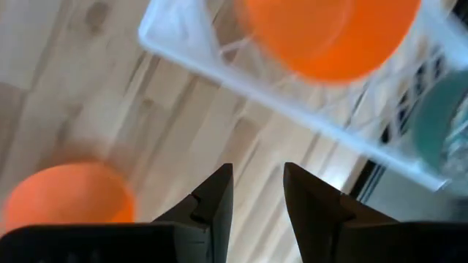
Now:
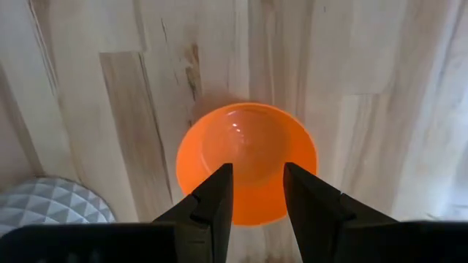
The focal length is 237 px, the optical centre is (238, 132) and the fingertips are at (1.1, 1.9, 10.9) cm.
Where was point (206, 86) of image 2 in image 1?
[74, 139]
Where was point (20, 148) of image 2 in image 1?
out of view
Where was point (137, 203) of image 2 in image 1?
out of view
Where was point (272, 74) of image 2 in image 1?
[132, 148]
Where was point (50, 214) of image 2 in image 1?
out of view
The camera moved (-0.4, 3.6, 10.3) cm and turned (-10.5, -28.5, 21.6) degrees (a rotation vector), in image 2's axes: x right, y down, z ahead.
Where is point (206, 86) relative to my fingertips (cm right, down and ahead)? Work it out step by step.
In image 1: (74, 139)
Lens distortion: small
Corrected for the turn = (74, 139) rotated by (10.5, 28.5, -21.6) degrees = (214, 128)
Parallax in y = 128 - 86 = 42 px
Pixels from centre = 128 - 132 = -4 px
Depth = (focal length · move down - pixels from centre · move ahead) / parallax = (237 · 3.6 - (-4) · 10.3) / 42 = (853.2 - (-41.2)) / 42 = 894.4 / 42 = 21.3 cm
Right of the camera = (x - centre x) · depth / focal length = (206 - 238) · 21.3 / 237 = -2.9 cm
Down from the camera = (y - centre y) · depth / focal length = (86 - 132) · 21.3 / 237 = -4.1 cm
From the fingertips = (right, down, depth) - fingertips = (-2.9, -4.1, 21.3) - (1.1, 1.9, 10.9) = (-4.0, -6.0, 10.4) cm
Between the fingers? no
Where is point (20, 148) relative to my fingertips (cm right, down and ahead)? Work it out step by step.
In image 1: out of view, so can't triangulate
Depth ≈ 24.1 cm
Right of the camera ≈ -22.4 cm
Down from the camera ≈ 1.6 cm
From the fingertips = (right, down, depth) - fingertips = (-22.4, 1.6, 24.1) - (1.1, 1.9, 10.9) = (-23.5, -0.3, 13.2) cm
Between the fingers? no
